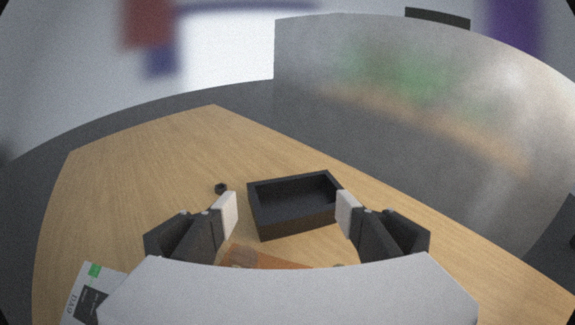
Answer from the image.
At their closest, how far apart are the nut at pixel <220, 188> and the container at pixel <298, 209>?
approx. 31 millimetres
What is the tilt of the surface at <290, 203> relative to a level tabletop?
approx. 0 degrees
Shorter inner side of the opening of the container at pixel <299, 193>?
approx. 54 millimetres
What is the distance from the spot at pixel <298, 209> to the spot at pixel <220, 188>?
approx. 112 millimetres
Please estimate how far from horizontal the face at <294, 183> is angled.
approx. 90 degrees
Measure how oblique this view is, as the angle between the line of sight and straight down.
approx. 59 degrees
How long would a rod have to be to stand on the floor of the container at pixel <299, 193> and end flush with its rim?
approx. 18 millimetres
